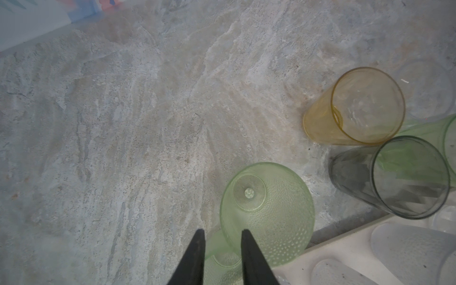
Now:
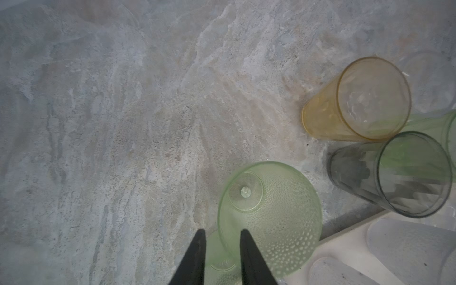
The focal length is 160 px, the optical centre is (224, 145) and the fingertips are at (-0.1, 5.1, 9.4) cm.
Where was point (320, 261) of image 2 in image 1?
[323, 263]
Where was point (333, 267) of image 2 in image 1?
[334, 268]
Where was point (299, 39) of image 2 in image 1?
[300, 50]
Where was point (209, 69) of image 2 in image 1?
[216, 80]
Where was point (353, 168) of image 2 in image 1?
[352, 171]
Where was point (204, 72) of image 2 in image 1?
[211, 82]
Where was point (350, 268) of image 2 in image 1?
[351, 269]
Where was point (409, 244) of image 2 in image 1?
[410, 247]
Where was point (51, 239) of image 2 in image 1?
[77, 231]
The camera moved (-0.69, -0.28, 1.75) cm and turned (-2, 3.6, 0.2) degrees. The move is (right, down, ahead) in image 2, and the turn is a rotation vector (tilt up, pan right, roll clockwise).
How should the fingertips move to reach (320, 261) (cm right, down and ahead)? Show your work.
Same point in image 1: (323, 263)
Lens distortion: small
Without the rotation = (323, 263) rotated by (2, -3.6, -0.2) degrees = (308, 250)
Disparity in x = 308 - 320 = -12 px
Pixels from centre = 308 - 224 = 84 px
Depth = (focal length × move right - pixels from centre × move ahead) / disparity = (160 × (-0.69) - 84 × 1.75) / (-12) = (-110.4 - 147) / (-12) = -257.4 / (-12) = 21.4 cm
Right of the camera ≈ 12.9 cm
Down from the camera ≈ 14.5 cm
From the fingertips = (right, down, depth) - fingertips = (12.9, 14.5, 21.4) - (-0.1, 5.1, 9.4) = (13.0, 9.4, 12.0) cm
Between the fingers? no
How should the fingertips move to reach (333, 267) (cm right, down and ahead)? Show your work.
Same point in image 1: (334, 268)
Lens distortion: small
Without the rotation = (334, 268) rotated by (2, -3.6, -0.2) degrees = (318, 254)
Disparity in x = 318 - 333 = -15 px
Pixels from centre = 318 - 224 = 94 px
Depth = (focal length × move right - pixels from centre × move ahead) / disparity = (160 × (-0.69) - 94 × 1.75) / (-15) = (-110.4 - 164.5) / (-15) = -274.9 / (-15) = 18.3 cm
Right of the camera ≈ 12.5 cm
Down from the camera ≈ 13.0 cm
From the fingertips = (right, down, depth) - fingertips = (12.5, 13.0, 18.3) - (-0.1, 5.1, 9.4) = (12.6, 7.9, 8.9) cm
Between the fingers? no
